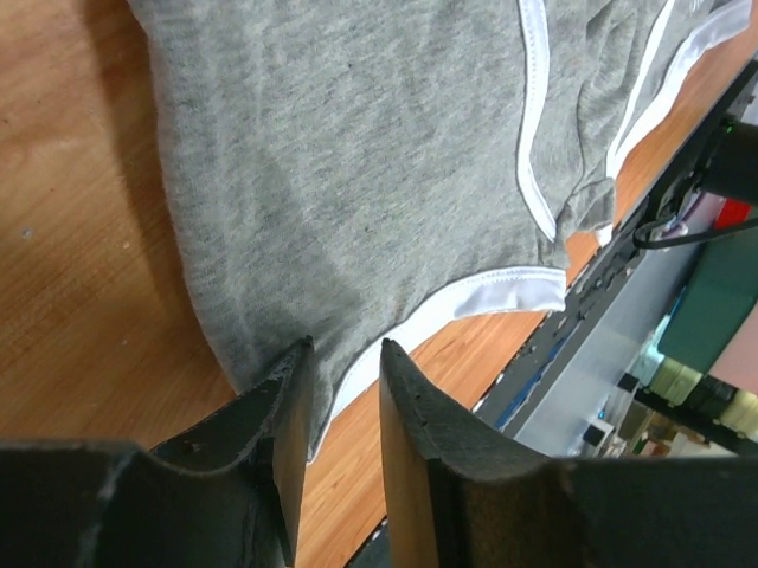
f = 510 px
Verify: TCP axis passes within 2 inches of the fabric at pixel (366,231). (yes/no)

Yes

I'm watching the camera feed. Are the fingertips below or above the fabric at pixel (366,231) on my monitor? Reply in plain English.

The fingertips appear below the fabric at pixel (366,231) in the picture.

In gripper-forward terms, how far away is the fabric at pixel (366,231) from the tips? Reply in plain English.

Still 0.9 inches.

